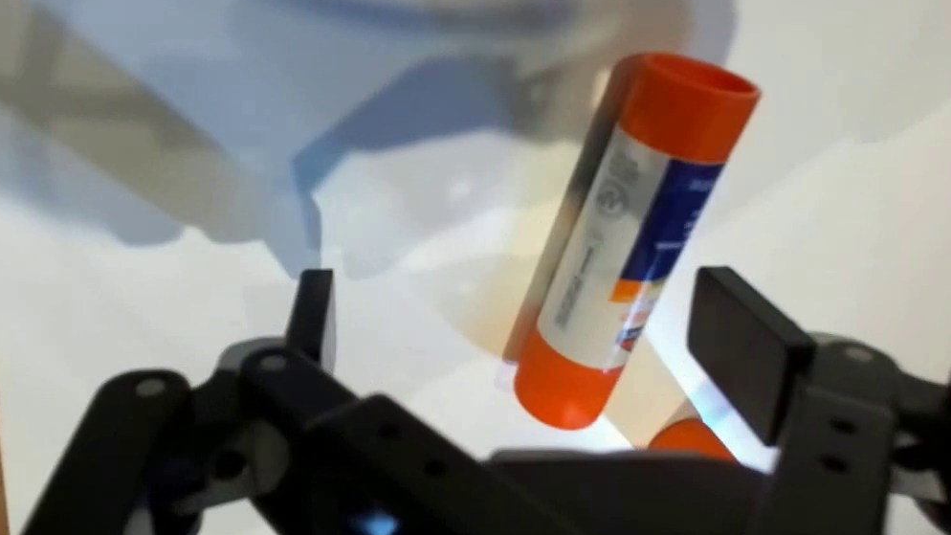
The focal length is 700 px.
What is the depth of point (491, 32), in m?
0.158
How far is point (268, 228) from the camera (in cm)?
16.9
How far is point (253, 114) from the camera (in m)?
0.152
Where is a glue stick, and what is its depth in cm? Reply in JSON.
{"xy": [686, 103], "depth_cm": 15.6}
